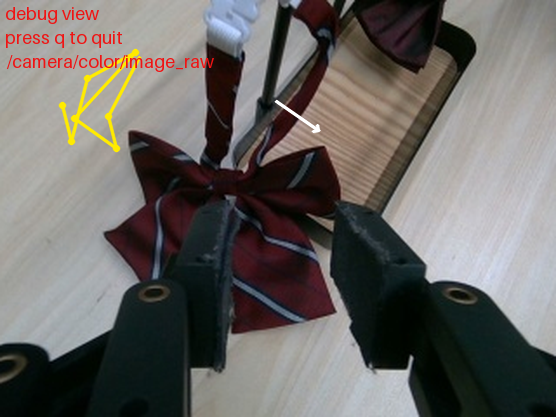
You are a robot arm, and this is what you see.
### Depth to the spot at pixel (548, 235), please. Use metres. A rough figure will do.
The camera sees the spot at pixel (548, 235) at a depth of 0.27 metres.

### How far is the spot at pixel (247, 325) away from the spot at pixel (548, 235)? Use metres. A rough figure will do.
Measured in 3D, the distance from the spot at pixel (247, 325) to the spot at pixel (548, 235) is 0.22 metres.

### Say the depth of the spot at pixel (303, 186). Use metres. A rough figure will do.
From the viewpoint of this photo, the spot at pixel (303, 186) is 0.21 metres away.

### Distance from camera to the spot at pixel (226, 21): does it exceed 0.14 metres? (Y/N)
N.

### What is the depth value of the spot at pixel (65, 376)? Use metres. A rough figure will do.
From the viewpoint of this photo, the spot at pixel (65, 376) is 0.06 metres away.

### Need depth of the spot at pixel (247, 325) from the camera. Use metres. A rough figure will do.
Seen from the camera, the spot at pixel (247, 325) lies at a depth of 0.23 metres.

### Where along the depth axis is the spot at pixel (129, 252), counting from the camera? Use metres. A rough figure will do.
The camera sees the spot at pixel (129, 252) at a depth of 0.23 metres.

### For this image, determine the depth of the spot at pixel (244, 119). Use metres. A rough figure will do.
Relative to the camera, the spot at pixel (244, 119) sits at a depth of 0.28 metres.

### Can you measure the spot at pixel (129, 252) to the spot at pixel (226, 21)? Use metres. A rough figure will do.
The 3D distance between the spot at pixel (129, 252) and the spot at pixel (226, 21) comes to 0.16 metres.

